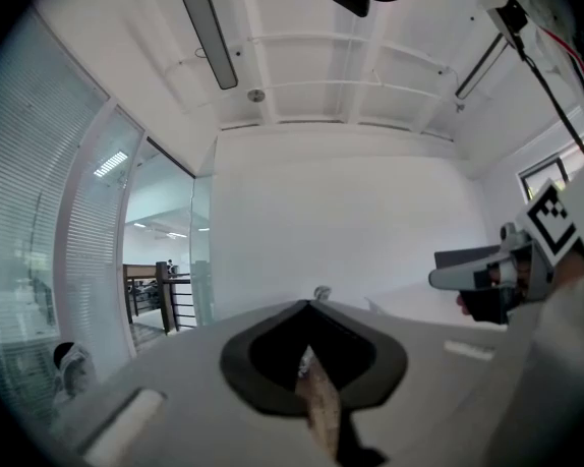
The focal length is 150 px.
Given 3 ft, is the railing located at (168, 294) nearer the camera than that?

No

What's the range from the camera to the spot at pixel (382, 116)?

In this image, the depth of the spot at pixel (382, 116) is roughly 6.6 ft.

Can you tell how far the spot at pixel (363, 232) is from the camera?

The distance from the camera to the spot at pixel (363, 232) is 5.6 ft.

